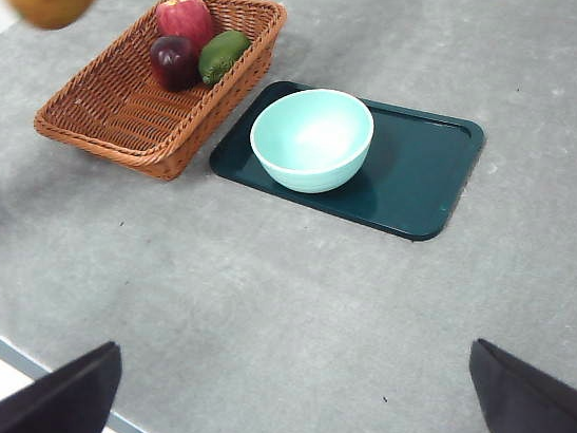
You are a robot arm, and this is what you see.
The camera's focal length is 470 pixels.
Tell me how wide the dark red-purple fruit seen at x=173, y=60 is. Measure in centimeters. 5.5 centimeters
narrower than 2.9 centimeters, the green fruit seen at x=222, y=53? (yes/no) No.
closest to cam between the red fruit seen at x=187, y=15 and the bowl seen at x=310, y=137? The bowl is the nearer one.
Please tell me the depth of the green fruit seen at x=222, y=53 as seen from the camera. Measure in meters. I'd estimate 0.560 meters.
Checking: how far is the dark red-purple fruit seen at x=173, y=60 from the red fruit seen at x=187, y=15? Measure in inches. ~3.0 inches
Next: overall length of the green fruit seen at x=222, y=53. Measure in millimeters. It's 73 millimeters long.
